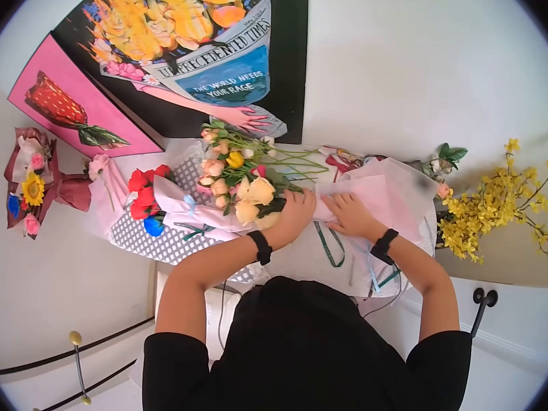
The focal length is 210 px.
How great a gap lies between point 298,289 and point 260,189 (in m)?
0.360

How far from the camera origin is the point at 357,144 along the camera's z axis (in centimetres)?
53.5

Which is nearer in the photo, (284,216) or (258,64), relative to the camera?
(258,64)

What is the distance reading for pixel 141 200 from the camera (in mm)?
457

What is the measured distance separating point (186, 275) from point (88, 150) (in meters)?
0.803

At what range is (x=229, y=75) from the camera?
1.058 ft

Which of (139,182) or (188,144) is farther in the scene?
(188,144)

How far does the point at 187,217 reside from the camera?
519 millimetres

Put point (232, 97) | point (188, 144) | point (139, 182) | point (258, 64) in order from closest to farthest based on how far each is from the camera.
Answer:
point (258, 64) < point (232, 97) < point (139, 182) < point (188, 144)

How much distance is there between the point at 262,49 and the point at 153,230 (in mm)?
534

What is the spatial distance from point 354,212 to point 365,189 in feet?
0.319

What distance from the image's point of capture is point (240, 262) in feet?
1.236

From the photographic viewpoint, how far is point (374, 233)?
1.420 ft

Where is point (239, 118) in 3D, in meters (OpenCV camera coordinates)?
(-0.083, -0.214, 0.481)

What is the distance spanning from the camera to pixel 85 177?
2.126 ft

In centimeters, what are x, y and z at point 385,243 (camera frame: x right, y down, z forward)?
(25.1, 8.4, 42.0)

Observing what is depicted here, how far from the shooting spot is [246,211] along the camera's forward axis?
0.469 metres

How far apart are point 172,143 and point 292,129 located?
0.409m

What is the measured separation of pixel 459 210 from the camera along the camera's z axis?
42.9cm

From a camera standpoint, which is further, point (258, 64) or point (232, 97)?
point (232, 97)

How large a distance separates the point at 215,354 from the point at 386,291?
0.689m

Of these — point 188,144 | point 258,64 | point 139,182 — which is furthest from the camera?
point 188,144

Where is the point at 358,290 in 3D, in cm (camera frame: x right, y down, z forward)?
(22.6, 22.5, 49.3)
